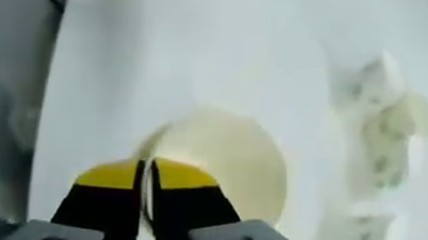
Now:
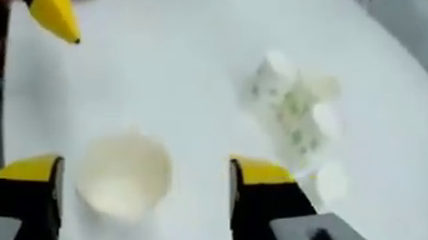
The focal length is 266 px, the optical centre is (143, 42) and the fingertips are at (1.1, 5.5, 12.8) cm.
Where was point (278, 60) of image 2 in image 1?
[392, 66]
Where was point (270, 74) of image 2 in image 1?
[379, 78]
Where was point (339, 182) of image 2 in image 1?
[404, 232]
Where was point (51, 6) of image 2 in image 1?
out of view
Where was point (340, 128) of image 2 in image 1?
[421, 169]
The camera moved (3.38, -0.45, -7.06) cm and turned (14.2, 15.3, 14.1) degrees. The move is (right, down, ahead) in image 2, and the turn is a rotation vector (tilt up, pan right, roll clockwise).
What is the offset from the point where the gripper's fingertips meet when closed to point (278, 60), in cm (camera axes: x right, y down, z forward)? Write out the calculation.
Same point in image 1: (392, 66)
Lens distortion: too large to triangulate
Depth ≈ 31.7 cm
Right of the camera ≈ 17.8 cm
Down from the camera ≈ 2.4 cm
From the fingertips = (right, down, depth) - fingertips = (17.8, 2.4, 31.7) - (1.1, 5.5, 12.8) = (16.7, -3.1, 18.9) cm
Between the fingers? no
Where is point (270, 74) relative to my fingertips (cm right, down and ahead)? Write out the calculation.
Same point in image 1: (379, 78)
Lens distortion: too large to triangulate
Depth ≈ 30.8 cm
Right of the camera ≈ 16.0 cm
Down from the camera ≈ 4.0 cm
From the fingertips = (right, down, depth) - fingertips = (16.0, 4.0, 30.8) - (1.1, 5.5, 12.8) = (14.9, -1.5, 18.0) cm
Between the fingers? no
